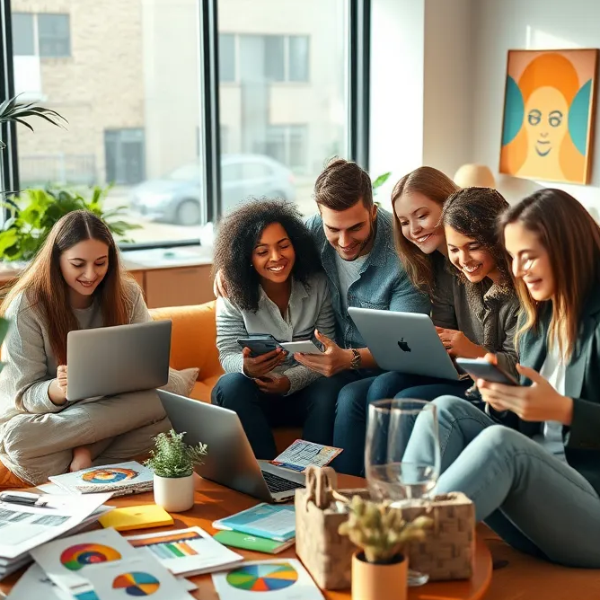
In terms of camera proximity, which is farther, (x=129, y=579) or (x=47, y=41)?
(x=47, y=41)

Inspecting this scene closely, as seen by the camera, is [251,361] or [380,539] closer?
[380,539]

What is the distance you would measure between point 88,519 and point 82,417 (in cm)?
83

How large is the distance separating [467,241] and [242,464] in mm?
920

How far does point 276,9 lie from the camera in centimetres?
700

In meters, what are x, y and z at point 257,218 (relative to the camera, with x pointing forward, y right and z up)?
(3.38, -0.14, 0.26)

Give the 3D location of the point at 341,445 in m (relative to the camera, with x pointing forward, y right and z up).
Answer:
(3.13, 0.13, -0.44)

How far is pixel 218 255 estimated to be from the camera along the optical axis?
344cm

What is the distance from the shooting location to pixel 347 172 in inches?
129

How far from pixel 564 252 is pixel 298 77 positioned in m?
5.03

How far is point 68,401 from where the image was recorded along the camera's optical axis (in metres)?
2.95

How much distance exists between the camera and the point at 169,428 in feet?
10.2

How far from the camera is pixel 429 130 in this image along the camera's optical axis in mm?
6698

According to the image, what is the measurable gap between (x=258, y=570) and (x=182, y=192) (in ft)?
16.5

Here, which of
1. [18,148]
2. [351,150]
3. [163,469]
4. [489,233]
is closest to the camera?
[163,469]

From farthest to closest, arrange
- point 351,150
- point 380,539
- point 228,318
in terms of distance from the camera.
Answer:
point 351,150
point 228,318
point 380,539

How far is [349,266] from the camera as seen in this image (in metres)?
3.45

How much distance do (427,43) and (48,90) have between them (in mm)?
2353

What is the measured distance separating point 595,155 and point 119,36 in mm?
2972

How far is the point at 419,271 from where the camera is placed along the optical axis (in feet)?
10.6

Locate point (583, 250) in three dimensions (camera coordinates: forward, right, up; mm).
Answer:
(2371, 644, 113)

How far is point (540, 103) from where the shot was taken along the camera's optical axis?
6.35m

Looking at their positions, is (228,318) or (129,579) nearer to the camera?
(129,579)
